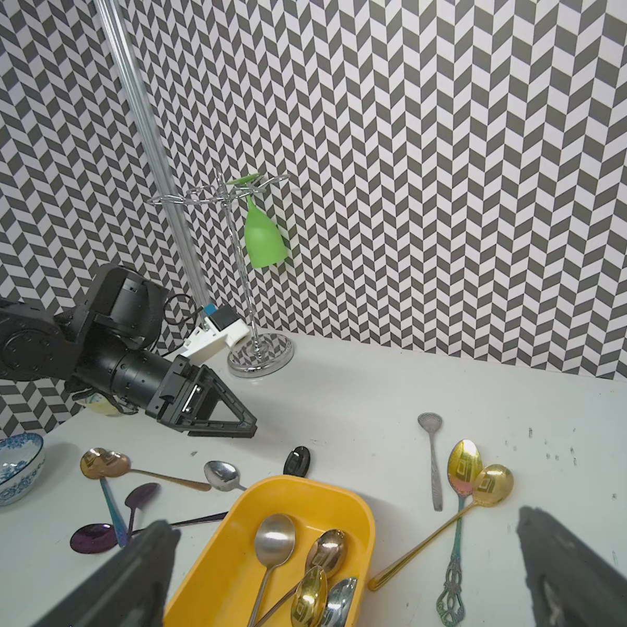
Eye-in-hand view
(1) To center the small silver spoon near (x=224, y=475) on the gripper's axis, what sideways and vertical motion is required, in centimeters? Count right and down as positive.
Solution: -14.7, 30.3
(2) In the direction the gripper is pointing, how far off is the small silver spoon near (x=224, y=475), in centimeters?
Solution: 28.8
